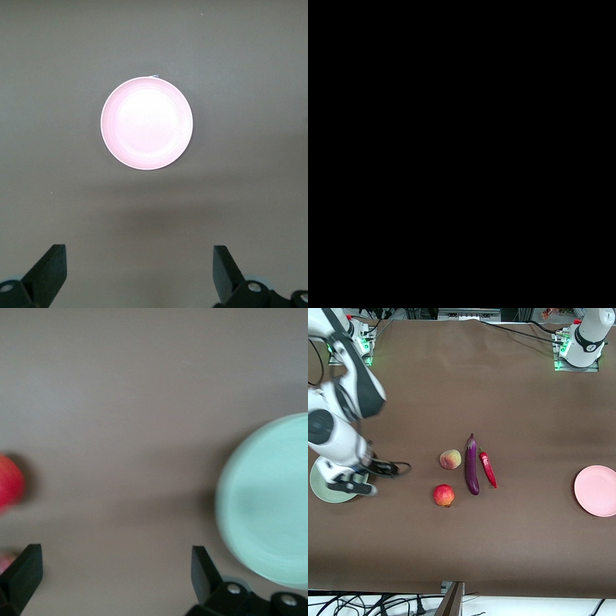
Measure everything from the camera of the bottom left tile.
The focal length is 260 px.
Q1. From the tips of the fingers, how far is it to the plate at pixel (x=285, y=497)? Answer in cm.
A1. Around 26.1 centimetres.

